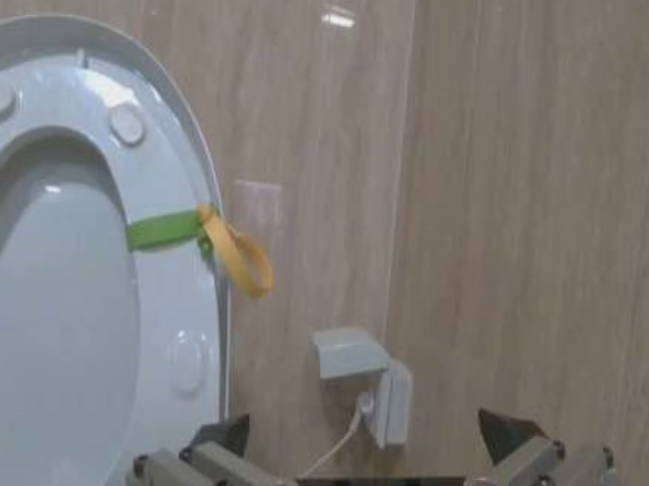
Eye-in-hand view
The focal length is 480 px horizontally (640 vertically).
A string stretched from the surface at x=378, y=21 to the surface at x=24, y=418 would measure 71.5 cm.
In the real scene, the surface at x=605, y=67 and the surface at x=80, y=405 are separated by 57.8 cm, point to point.
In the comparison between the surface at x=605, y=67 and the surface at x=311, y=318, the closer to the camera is the surface at x=605, y=67.
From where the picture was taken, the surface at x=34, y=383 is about 51.1 cm away.
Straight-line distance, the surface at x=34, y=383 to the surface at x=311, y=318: 45.2 cm.
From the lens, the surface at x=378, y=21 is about 88.6 cm away.
